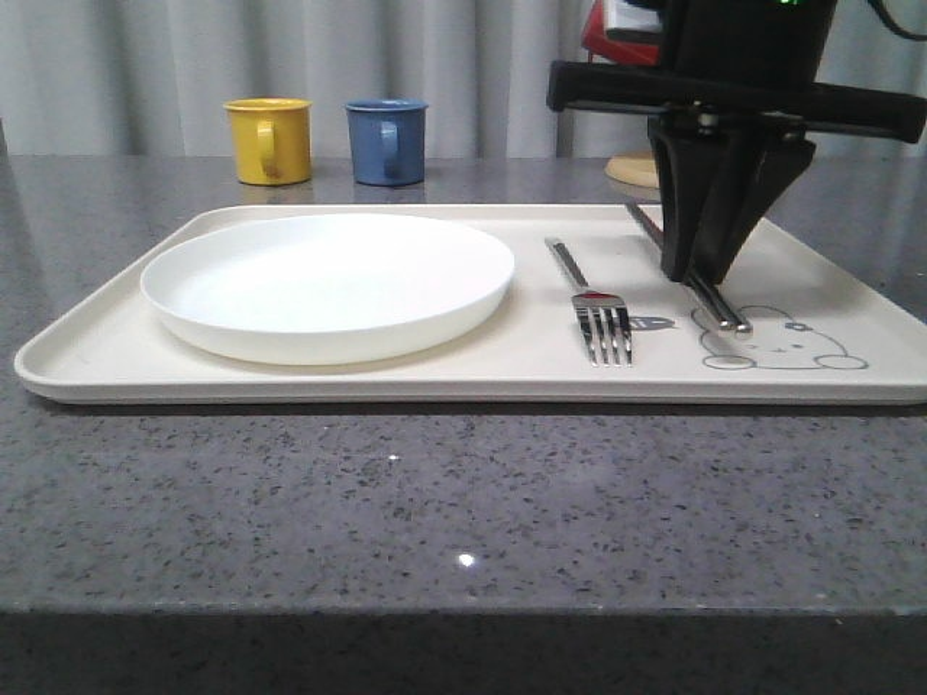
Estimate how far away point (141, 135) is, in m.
0.827
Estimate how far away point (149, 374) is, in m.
0.298
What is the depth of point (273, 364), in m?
0.295
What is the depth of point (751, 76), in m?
0.282
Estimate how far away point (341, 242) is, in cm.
44.5
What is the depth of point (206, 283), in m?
0.388
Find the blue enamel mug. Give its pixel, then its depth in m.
(388, 136), 0.600 m
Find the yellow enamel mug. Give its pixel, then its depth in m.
(271, 136), 0.606 m
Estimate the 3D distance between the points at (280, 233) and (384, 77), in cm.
43.9
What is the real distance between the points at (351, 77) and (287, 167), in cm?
17.0
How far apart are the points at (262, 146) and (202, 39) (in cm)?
21.0
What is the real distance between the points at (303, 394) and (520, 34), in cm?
58.4
